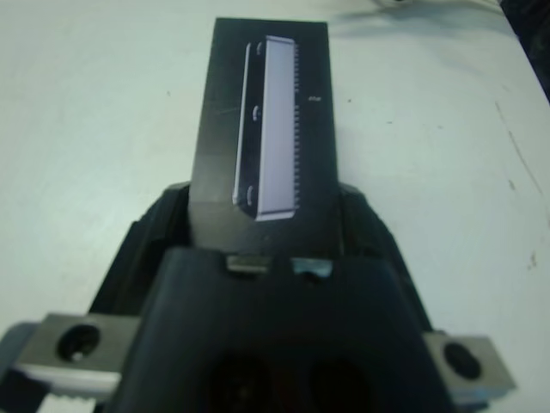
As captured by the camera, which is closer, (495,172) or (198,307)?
(198,307)

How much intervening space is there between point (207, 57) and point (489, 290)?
0.228 meters

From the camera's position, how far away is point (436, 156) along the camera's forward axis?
16.5 cm

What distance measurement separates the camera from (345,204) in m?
0.094

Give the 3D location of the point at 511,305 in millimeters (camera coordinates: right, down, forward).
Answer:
(131, 51, 128)

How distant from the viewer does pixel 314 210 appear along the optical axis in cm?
9.2

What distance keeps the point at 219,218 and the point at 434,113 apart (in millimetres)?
181

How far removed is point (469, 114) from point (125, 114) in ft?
0.785

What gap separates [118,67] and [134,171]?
8.8 cm

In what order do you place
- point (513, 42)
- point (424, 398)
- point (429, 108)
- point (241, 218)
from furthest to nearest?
point (513, 42), point (429, 108), point (241, 218), point (424, 398)

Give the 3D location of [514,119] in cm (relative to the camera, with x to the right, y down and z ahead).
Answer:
(19.2, -6.7, 18.6)

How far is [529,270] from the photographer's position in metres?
0.136

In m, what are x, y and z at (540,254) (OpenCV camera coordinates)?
(0.162, 0.027, 0.141)

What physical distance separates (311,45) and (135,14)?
17.1 cm

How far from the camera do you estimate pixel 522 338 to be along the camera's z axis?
0.121 metres

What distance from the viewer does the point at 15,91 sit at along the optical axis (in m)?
0.160

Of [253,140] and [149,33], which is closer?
[253,140]

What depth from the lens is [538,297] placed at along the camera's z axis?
0.130 metres

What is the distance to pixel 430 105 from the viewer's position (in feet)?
0.605

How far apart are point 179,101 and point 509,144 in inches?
9.07

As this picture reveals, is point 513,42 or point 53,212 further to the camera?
point 513,42

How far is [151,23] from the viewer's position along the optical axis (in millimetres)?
198

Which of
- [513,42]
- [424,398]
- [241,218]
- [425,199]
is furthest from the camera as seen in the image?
[513,42]
